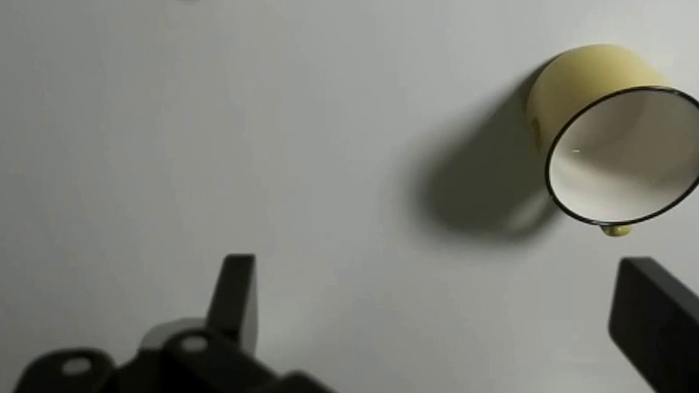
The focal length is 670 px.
| pixel (x=597, y=216) camera range | 16.3 inches. |
| larger camera distance pixel (x=92, y=180) or pixel (x=558, y=91) | Pixel (x=92, y=180). |
| nearer to lens (pixel (x=477, y=344) / pixel (x=385, y=142)) | Pixel (x=385, y=142). |
| distance camera to pixel (x=680, y=362) | 5.3 inches. |
| pixel (x=36, y=34) distance from lens | 17.6 inches. |
